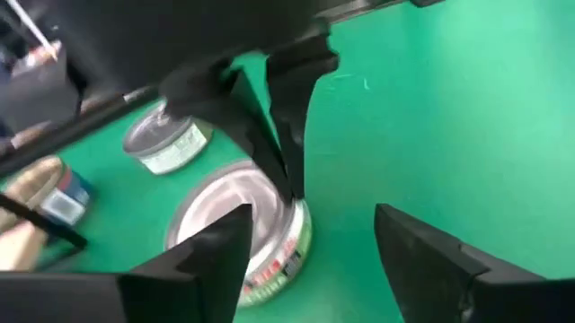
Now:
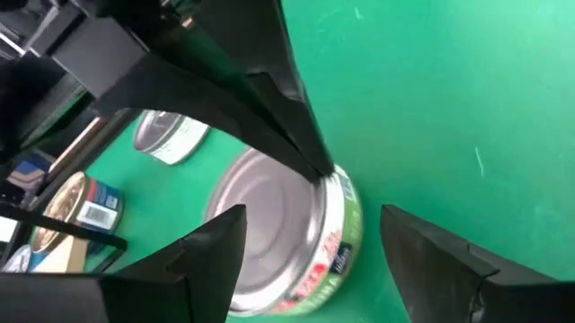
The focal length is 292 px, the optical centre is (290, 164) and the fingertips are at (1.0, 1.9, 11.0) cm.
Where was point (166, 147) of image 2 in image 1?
[156, 156]
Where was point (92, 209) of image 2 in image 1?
[59, 199]
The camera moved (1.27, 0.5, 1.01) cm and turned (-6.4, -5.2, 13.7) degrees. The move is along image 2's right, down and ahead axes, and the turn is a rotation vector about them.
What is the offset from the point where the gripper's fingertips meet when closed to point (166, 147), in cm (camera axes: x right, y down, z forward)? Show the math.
Same point in image 1: (156, 156)
Lens distortion: small
Corrected for the turn = (156, 156) rotated by (6.4, 5.2, -13.7) degrees = (184, 152)
Disparity in x = 184 - 166 = 18 px
Pixels from centre = 184 - 290 = -106 px
Depth = (focal length * move right - pixels from centre * move ahead) / disparity = (292 * 1.27 - (-106) * 1.01) / 18 = (370.84 - (-107.06)) / 18 = 477.9 / 18 = 26.5 cm
Right of the camera = (x - centre x) * depth / focal length = (166 - 290) * 26.5 / 292 = -11.3 cm
Down from the camera = (y - centre y) * depth / focal length = (147 - 164) * 26.5 / 292 = -1.5 cm
From the fingertips = (right, down, depth) - fingertips = (-11.3, -1.5, 26.5) - (1.0, 1.9, 11.0) = (-12.3, -3.4, 15.5) cm
Between the fingers? no
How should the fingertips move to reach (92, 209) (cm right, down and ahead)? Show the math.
Same point in image 1: (59, 199)
Lens distortion: small
Corrected for the turn = (59, 199) rotated by (6.4, 5.2, -13.7) degrees = (112, 212)
Disparity in x = 112 - 92 = 20 px
Pixels from centre = 112 - 290 = -178 px
Depth = (focal length * move right - pixels from centre * move ahead) / disparity = (292 * 1.27 - (-178) * 1.01) / 20 = (370.84 - (-179.78)) / 20 = 550.62 / 20 = 27.5 cm
Right of the camera: about -18.9 cm
Down from the camera: about 4.3 cm
From the fingertips = (right, down, depth) - fingertips = (-18.9, 4.3, 27.5) - (1.0, 1.9, 11.0) = (-19.9, 2.4, 16.5) cm
Between the fingers? no
